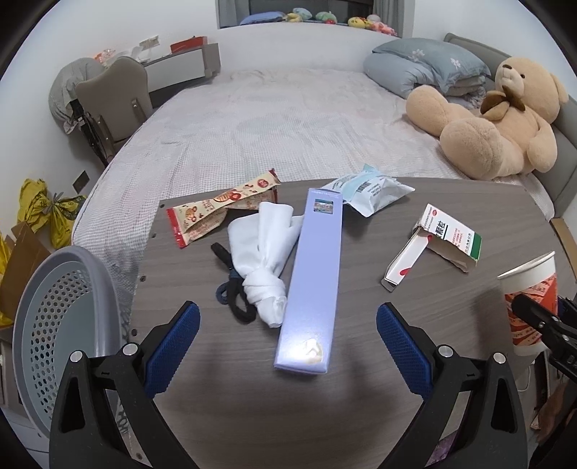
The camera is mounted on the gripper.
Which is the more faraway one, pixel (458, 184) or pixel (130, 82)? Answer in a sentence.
Of pixel (458, 184) and pixel (130, 82), the camera is farther from pixel (130, 82).
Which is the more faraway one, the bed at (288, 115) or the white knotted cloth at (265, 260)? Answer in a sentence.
Of the bed at (288, 115) and the white knotted cloth at (265, 260), the camera is farther from the bed.
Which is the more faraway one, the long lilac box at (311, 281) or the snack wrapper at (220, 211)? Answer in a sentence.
Of the long lilac box at (311, 281) and the snack wrapper at (220, 211), the camera is farther from the snack wrapper.
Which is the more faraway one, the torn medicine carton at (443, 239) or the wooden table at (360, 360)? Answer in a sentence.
Of the torn medicine carton at (443, 239) and the wooden table at (360, 360), the camera is farther from the torn medicine carton.
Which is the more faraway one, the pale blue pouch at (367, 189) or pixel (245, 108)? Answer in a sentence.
Of the pale blue pouch at (367, 189) and pixel (245, 108), the camera is farther from pixel (245, 108).
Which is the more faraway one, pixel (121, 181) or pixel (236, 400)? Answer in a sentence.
Of pixel (121, 181) and pixel (236, 400), the camera is farther from pixel (121, 181).
